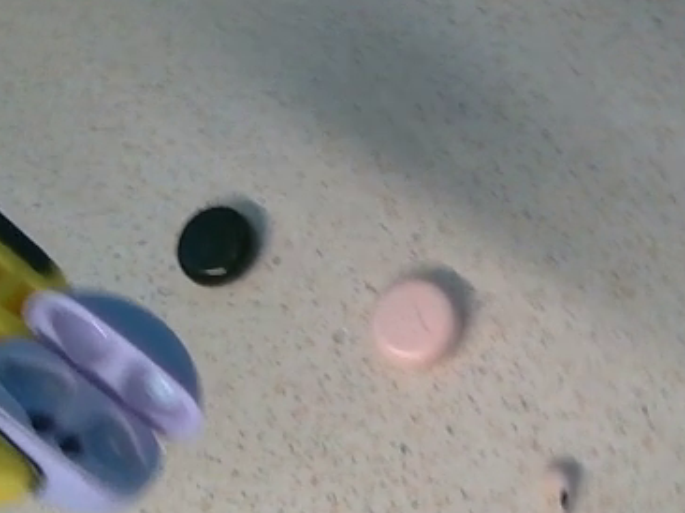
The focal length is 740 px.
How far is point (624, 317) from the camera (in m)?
0.376
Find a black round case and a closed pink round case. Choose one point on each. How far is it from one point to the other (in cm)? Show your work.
Black round case: pixel (219, 244), depth ≈ 42.6 cm
Closed pink round case: pixel (416, 321), depth ≈ 38.3 cm
Difference across the image ≈ 12.2 cm
Depth difference = 42.6 - 38.3 = 4.3 cm
Straight-line distance = sqrt(difference across the image^2 + depth difference^2) = sqrt(12.2^2 + 4.3^2) = 12.9 cm
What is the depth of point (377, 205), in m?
0.429
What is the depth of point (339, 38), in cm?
46.7
